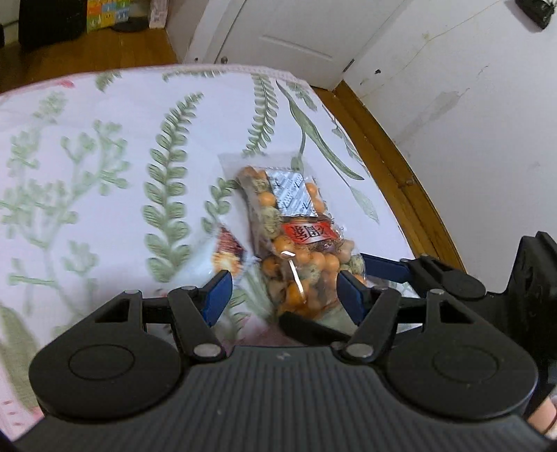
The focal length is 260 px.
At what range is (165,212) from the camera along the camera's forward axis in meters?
0.184

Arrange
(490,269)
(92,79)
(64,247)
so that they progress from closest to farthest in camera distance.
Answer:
(64,247) → (92,79) → (490,269)

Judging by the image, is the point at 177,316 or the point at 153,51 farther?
the point at 153,51

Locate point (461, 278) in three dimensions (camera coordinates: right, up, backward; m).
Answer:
(0.152, -0.054, -0.176)

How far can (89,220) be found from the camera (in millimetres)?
150

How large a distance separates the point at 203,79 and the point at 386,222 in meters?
0.293

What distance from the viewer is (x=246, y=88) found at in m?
0.310

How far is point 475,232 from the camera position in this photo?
1.072 m

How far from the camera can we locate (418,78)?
1.112 metres

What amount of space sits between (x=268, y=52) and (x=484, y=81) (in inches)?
42.89

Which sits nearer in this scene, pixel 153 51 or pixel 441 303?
pixel 441 303

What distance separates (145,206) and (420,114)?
4.608ft

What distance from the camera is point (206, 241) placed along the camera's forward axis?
0.188 metres

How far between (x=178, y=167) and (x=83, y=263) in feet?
0.372

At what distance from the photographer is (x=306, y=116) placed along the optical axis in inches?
13.41

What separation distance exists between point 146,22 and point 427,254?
1.960m

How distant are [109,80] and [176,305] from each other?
286mm

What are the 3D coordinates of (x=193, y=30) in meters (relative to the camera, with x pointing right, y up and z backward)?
(-0.369, 0.772, -0.841)

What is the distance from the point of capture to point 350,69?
4.570 ft

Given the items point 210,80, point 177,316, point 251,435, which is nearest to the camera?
point 251,435

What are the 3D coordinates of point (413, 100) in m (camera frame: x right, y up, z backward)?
(0.712, 0.615, -1.173)

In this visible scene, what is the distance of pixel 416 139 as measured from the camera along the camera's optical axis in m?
1.225

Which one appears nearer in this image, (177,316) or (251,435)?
(251,435)
